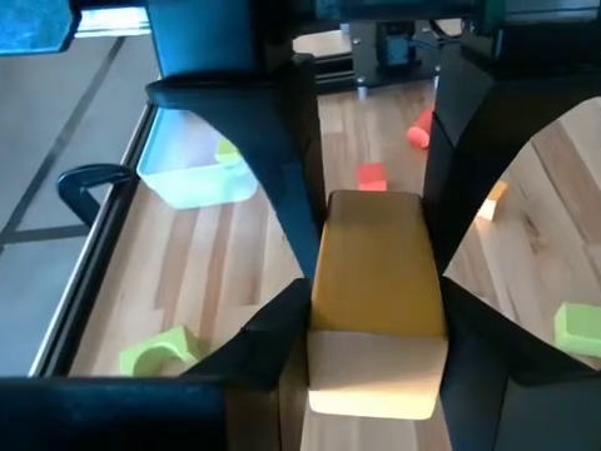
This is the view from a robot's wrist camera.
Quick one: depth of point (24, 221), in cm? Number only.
197
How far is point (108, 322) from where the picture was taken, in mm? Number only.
428
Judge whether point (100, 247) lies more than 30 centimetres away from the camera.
yes
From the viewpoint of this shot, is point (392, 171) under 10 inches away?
no
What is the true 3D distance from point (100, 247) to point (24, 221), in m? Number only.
1.82
